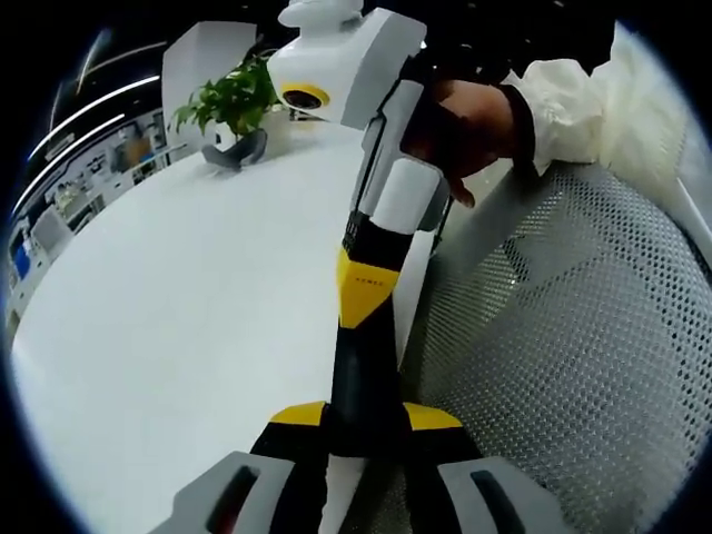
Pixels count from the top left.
I wonder if the table at (189, 300) is further away from the camera than the potted green plant at (234, 111).
Answer:
No
I wonder if pixel (284, 255) is further away from the camera than pixel (533, 322).
Answer:
Yes
I wonder if pixel (495, 368) is further away from the camera than pixel (506, 190).
Answer:
No
I wonder if pixel (253, 255) is further away from the camera than pixel (494, 290).
Answer:
Yes
What distance separates pixel (536, 235) from the camera?
Answer:
About 12.2 centimeters
How long would a straight line from the potted green plant at (234, 111) to the table at (189, 300) be?
Answer:
About 53.2 centimeters
Pixel (284, 255) to pixel (253, 255), how far?
Answer:
About 3.5 centimeters
